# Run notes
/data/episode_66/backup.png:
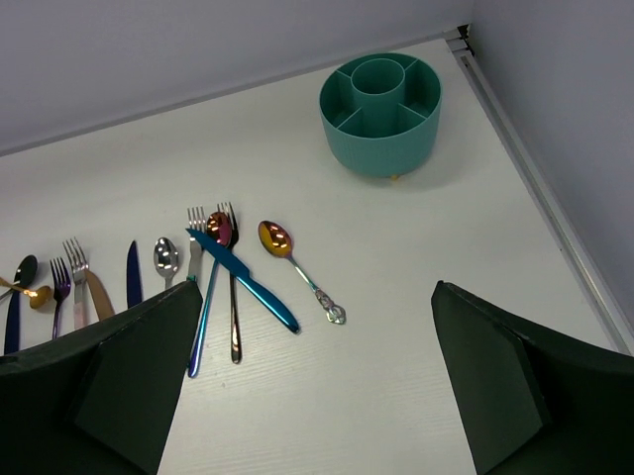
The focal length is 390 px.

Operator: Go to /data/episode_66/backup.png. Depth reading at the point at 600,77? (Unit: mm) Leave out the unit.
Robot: 386
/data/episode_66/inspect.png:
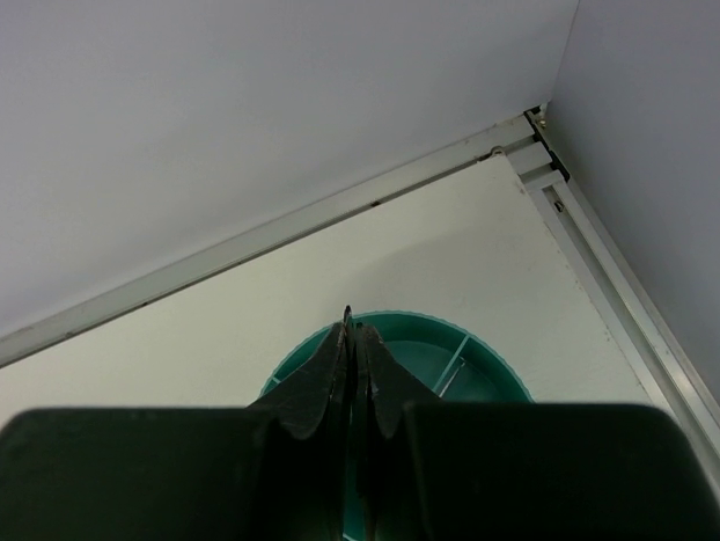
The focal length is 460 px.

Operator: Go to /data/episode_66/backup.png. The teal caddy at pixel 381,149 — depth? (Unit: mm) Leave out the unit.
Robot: 461
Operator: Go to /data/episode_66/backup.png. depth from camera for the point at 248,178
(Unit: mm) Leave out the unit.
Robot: 566
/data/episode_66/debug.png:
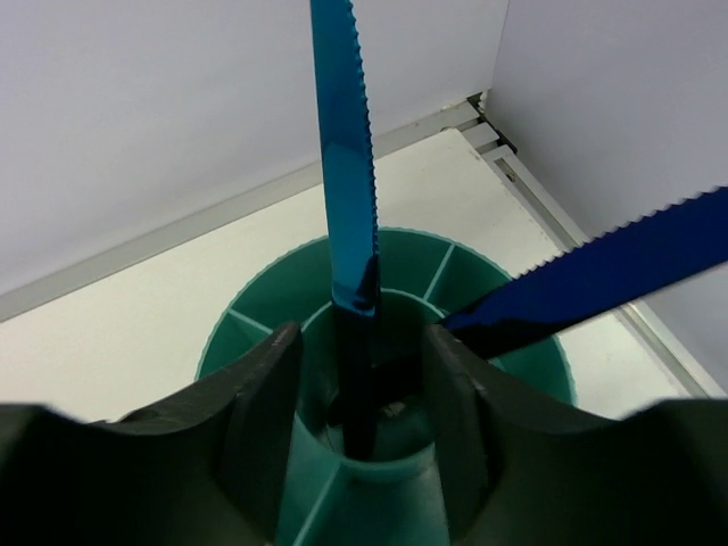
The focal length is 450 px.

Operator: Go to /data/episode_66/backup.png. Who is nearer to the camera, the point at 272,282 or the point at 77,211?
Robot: point at 272,282
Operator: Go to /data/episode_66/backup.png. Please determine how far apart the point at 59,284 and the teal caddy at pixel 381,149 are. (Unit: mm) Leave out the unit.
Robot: 468
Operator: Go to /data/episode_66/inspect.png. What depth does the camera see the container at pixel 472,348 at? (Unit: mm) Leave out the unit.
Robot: 243
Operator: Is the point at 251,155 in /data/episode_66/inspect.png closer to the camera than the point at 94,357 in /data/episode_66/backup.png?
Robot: No.
